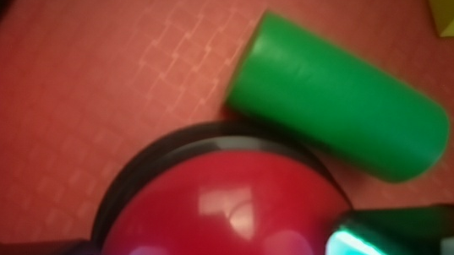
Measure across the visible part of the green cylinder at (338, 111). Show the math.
Real size ~ 2.6 cm
Edges: (322, 148), (363, 60)
Size in the image = sqrt((363 - 322)**2 + (148 - 60)**2) = 97 px
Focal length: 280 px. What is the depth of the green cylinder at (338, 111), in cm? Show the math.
Depth = focal length * real size / size in the image = 280 * 2.6 / 97 = 7.5 cm
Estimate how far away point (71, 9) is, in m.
0.090
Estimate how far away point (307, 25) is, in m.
0.094
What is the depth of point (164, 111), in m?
0.092
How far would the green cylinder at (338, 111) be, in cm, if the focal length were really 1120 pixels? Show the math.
Depth = focal length * real size / size in the image = 1120 * 2.6 / 97 = 30.0 cm
